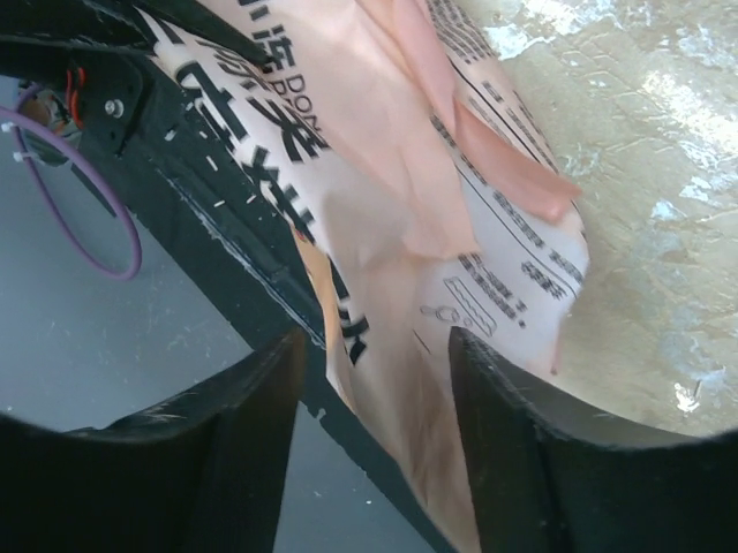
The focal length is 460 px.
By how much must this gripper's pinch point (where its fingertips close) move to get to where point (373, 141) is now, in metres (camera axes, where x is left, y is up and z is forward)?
(0.000, 0.069, 0.013)

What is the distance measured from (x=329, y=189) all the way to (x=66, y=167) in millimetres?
388

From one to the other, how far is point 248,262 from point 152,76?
0.155m

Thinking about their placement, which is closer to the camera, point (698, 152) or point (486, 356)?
point (486, 356)

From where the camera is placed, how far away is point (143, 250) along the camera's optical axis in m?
0.363

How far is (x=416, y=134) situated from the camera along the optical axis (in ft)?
0.539

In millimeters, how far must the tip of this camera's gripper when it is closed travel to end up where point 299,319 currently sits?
165

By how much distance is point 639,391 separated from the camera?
0.228m

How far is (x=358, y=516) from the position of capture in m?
0.315

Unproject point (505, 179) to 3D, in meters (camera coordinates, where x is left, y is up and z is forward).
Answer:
(-0.045, 0.037, 0.161)

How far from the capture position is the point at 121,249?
1.231 ft

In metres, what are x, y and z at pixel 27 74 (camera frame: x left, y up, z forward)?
(0.259, 0.155, 0.331)

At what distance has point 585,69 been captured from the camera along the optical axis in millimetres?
211

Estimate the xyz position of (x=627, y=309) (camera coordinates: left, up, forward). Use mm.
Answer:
(-124, -13, 223)

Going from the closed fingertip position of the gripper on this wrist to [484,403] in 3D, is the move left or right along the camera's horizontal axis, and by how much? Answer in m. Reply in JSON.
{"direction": "right", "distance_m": 0.025}

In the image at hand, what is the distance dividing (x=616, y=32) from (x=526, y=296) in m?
0.141

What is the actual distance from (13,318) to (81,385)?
0.120 m

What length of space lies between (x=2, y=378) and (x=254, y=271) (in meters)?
0.413

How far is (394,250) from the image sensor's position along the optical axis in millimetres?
131

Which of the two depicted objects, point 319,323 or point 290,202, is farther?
point 319,323

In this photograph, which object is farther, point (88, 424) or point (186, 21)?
point (88, 424)

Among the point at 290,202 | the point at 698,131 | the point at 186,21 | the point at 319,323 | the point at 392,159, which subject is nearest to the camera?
the point at 290,202

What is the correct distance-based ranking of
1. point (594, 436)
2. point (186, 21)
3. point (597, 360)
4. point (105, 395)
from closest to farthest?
point (594, 436) → point (186, 21) → point (597, 360) → point (105, 395)

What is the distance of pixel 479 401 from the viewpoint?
10.8 cm

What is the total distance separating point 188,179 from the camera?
0.329m

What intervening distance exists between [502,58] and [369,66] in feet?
0.309

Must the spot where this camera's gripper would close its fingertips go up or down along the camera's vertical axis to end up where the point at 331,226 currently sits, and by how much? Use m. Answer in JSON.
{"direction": "up", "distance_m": 0.031}
